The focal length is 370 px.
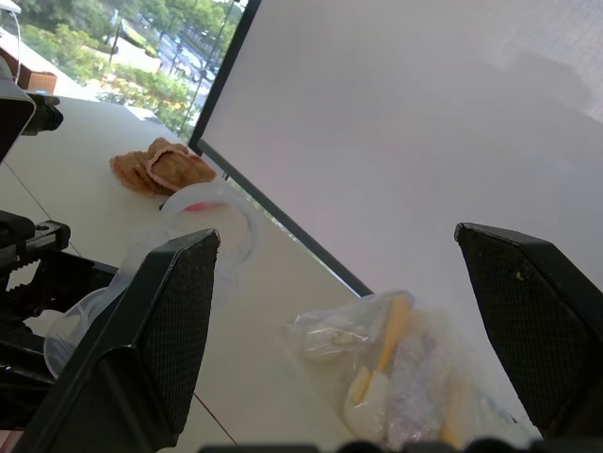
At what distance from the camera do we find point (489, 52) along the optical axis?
0.590m

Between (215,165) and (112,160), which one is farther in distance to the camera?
(215,165)

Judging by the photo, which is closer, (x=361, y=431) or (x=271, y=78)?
(x=361, y=431)

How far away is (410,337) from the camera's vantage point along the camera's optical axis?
0.501 metres

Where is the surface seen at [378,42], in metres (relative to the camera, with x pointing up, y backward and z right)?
(0.341, -0.682, 0.151)

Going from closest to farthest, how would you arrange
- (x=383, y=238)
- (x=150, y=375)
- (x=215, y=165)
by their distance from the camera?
(x=150, y=375), (x=383, y=238), (x=215, y=165)

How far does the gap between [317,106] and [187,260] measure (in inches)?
28.68

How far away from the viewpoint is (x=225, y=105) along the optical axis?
34.54 inches

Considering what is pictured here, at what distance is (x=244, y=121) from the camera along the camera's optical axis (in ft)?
2.794

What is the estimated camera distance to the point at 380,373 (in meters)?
0.431

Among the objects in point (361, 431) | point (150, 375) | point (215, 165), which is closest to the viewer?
point (150, 375)

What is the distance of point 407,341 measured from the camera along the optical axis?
49.0cm

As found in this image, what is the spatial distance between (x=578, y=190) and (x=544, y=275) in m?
0.607

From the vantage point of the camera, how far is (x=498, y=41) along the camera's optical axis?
58.2cm

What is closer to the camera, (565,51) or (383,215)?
(565,51)

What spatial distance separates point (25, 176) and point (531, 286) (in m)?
0.605

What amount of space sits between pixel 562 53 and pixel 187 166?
586 mm

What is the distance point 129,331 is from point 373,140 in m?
0.691

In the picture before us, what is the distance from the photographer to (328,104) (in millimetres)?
746

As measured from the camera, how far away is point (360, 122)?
2.346 ft

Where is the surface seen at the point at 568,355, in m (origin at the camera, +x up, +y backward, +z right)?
(-0.021, -0.062, 0.046)

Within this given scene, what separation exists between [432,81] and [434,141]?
101mm

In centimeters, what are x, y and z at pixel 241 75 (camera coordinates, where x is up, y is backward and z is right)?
(34.7, -84.8, -12.3)
